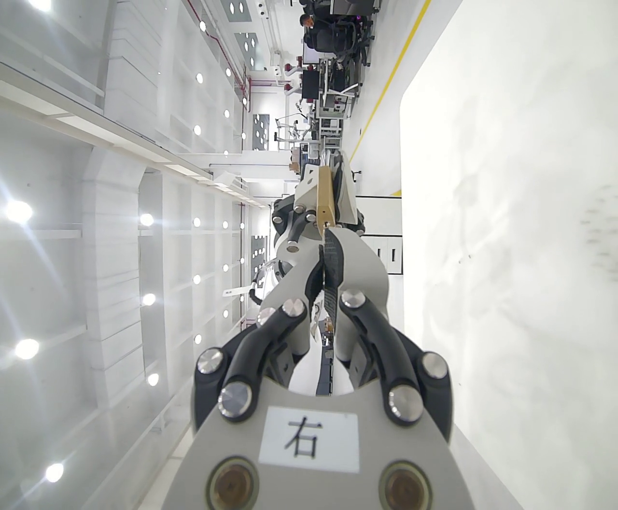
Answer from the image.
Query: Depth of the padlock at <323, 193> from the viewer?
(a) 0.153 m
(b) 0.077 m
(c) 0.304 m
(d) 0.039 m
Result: a
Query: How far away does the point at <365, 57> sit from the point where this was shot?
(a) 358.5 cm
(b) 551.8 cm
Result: a
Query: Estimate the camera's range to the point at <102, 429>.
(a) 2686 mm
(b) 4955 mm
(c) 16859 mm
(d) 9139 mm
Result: a
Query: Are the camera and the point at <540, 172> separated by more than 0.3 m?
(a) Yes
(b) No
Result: b
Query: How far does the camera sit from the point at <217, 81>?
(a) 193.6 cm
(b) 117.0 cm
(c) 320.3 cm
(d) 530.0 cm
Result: d
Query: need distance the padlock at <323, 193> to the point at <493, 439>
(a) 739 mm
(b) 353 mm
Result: b
